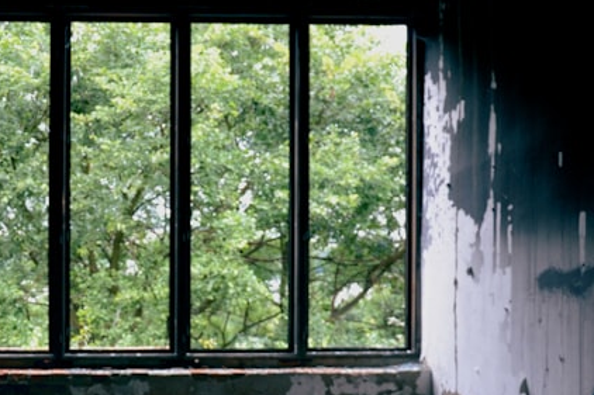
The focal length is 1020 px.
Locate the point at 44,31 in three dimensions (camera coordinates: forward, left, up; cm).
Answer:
(608, 153, 102)

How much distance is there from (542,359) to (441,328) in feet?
4.03

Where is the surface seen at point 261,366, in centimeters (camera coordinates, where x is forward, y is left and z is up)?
(625, 22, -104)

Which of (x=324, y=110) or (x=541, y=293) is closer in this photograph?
(x=541, y=293)

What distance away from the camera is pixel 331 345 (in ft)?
21.0

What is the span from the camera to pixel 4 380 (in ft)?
18.6

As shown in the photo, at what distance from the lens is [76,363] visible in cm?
596

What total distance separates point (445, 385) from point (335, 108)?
1.81 meters

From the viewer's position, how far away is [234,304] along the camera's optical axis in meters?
6.24

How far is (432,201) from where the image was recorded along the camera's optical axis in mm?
6411

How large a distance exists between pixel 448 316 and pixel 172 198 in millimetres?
1777

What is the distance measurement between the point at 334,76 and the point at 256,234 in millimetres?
1108

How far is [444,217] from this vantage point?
624 cm

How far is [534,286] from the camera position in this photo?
16.9 feet

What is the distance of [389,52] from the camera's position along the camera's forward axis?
6597 mm

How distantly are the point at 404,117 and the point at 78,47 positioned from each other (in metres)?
2.09

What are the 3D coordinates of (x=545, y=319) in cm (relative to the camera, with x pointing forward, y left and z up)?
(502, -116, -58)

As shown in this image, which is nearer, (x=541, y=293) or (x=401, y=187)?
(x=541, y=293)

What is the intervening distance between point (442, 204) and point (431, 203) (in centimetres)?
17

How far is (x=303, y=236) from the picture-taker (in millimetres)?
6332

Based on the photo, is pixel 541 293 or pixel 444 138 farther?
pixel 444 138
